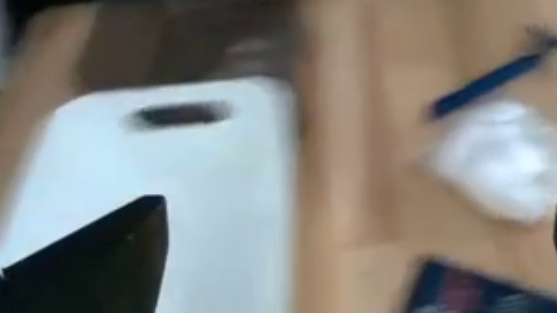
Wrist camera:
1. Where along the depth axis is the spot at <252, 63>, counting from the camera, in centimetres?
47.2
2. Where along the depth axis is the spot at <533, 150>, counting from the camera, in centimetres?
34.2
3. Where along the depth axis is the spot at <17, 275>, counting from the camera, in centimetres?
7.7
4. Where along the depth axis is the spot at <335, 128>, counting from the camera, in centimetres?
41.7
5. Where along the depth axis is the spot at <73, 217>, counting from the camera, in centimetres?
36.2
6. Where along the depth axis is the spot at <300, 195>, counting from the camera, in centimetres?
38.6
